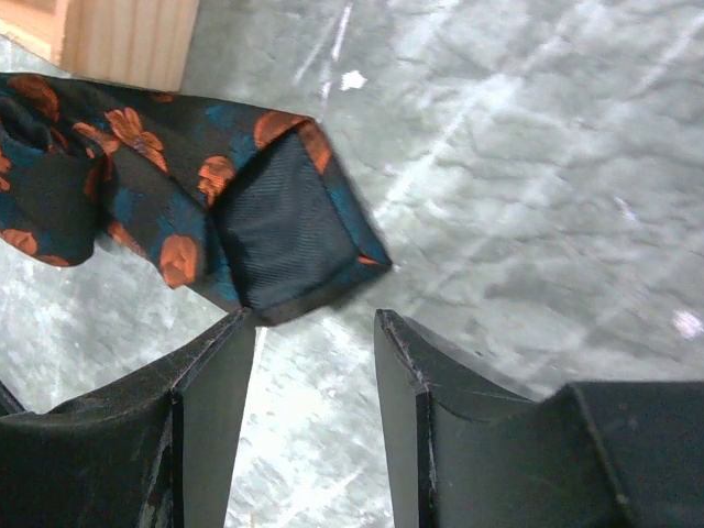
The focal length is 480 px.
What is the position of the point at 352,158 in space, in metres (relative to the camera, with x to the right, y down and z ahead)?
(0.000, -0.034, 0.154)

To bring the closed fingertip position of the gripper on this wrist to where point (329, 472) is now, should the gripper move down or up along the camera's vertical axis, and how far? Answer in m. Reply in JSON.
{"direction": "down", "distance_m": 0.059}

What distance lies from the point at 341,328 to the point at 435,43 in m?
0.093

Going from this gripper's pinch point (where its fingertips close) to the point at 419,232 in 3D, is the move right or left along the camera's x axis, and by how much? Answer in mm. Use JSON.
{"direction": "right", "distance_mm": 32}

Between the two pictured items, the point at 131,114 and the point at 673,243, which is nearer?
the point at 673,243

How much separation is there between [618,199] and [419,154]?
5.3 centimetres

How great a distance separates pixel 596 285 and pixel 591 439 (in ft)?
0.328

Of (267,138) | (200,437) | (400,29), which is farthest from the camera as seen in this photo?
(267,138)

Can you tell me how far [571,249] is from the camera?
124 mm

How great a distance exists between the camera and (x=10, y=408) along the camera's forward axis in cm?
31.8

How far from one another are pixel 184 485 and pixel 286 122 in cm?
11.5

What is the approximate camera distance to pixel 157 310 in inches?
8.55

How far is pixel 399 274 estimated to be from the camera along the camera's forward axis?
15.0 cm

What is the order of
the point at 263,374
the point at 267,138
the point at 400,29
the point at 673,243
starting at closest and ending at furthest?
the point at 673,243
the point at 400,29
the point at 267,138
the point at 263,374

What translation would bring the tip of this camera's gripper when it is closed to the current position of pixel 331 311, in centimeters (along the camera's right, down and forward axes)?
(0.5, -0.1, 1.7)

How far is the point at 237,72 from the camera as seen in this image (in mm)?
174

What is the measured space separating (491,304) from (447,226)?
0.084ft

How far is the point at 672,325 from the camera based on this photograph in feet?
0.376

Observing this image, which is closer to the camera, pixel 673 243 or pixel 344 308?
pixel 673 243

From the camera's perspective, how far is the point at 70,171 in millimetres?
197

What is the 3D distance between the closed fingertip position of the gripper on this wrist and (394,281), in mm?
28

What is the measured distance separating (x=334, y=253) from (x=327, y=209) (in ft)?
0.048

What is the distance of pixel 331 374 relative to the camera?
0.170 meters

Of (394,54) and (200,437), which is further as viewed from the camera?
(394,54)

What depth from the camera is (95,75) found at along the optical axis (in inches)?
6.16

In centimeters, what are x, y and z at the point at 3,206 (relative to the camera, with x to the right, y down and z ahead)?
(-15.5, -2.6, 20.4)

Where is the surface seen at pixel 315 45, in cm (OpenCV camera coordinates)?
(-1.2, -7.1, 15.5)
